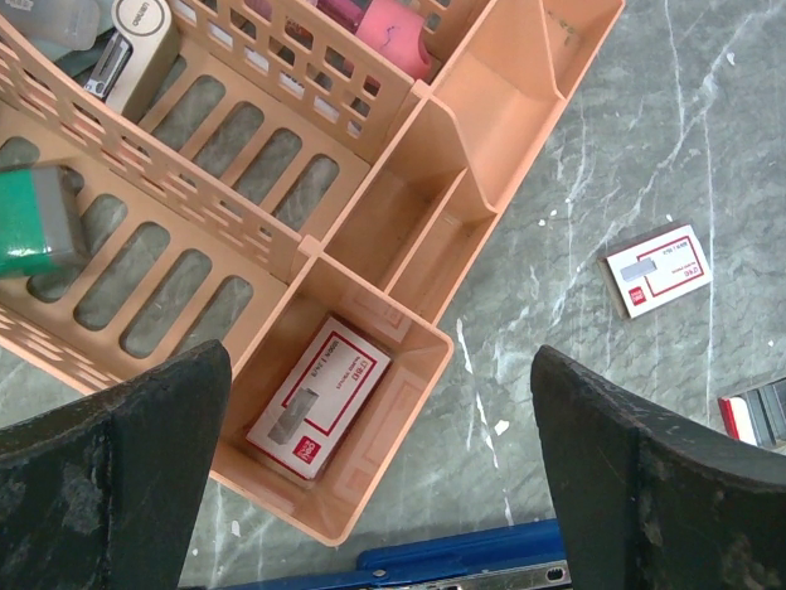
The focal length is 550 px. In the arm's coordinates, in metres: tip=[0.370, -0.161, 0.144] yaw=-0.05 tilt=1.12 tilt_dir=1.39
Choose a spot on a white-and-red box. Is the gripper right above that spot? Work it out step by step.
White-and-red box: pixel (302, 422)
Where the gripper would land: (323, 377)
Error right in the picture ≈ -0.009 m
Error up in the picture ≈ -0.021 m
Picture right, in the arm's axes = (cos(yaw), sin(yaw)) = (cos(-0.05), sin(-0.05)) = (0.999, -0.050)
Picture up, in the arm's axes = (-sin(yaw), cos(yaw)) = (0.050, 0.999)
Move = error right × picture right + error up × picture up = -0.009 × (0.999, -0.050) + (-0.021) × (0.050, 0.999) = (-0.010, -0.021) m
Target = tip + move = (0.370, -0.161) + (-0.010, -0.021) = (0.360, -0.182) m
Distance to move = √((-0.010)² + (-0.021)²) = 0.023 m
Lined up (within 0.02 m)? 0.023 ≥ 0.02, so no
